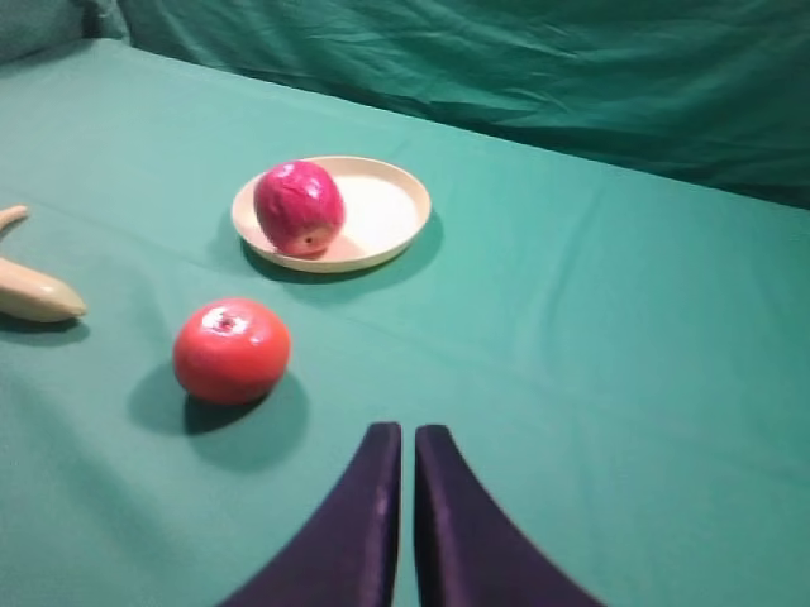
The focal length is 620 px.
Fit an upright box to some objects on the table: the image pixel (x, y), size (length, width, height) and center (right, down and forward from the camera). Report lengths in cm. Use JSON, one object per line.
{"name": "red tomato", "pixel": [230, 350], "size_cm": [6.2, 6.1, 6.1], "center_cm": [-11.1, 4.2, 41.6]}

